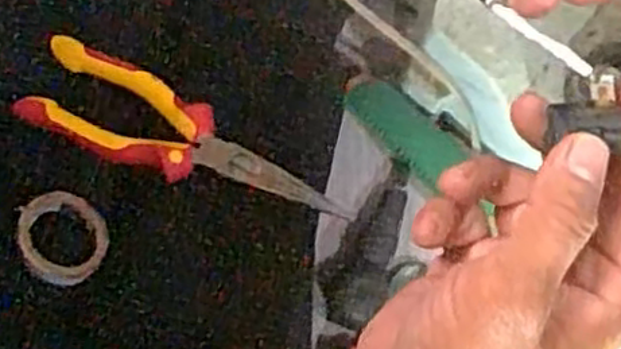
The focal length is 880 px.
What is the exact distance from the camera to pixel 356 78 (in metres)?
0.603

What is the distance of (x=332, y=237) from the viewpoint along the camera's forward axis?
583 mm

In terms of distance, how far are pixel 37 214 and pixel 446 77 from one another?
0.870ft

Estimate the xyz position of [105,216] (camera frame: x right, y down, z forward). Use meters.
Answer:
(-0.117, 0.024, 0.497)

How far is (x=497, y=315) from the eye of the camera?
28.7cm

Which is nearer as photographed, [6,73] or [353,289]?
[6,73]

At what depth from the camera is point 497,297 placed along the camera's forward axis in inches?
11.33

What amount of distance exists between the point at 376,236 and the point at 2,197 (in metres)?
0.237

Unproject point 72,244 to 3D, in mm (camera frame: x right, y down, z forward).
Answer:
(-134, 39, 486)

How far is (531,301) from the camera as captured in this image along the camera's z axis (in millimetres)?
286

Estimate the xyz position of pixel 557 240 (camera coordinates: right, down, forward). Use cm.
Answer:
(7.9, 2.1, 29.1)

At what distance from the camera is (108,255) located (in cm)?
48.8

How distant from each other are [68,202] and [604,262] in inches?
11.84

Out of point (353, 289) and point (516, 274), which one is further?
point (353, 289)

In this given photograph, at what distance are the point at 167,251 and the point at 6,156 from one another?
0.108 metres

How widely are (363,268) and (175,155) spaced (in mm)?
153

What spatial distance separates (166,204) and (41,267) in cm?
7.9

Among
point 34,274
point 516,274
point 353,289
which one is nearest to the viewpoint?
point 516,274

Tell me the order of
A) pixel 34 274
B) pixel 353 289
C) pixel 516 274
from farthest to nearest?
pixel 353 289 → pixel 34 274 → pixel 516 274

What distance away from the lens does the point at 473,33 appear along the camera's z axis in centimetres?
53.8

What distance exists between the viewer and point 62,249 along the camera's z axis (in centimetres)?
48.3

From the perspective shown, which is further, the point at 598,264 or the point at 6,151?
the point at 6,151

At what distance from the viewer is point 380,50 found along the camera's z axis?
61.7 centimetres
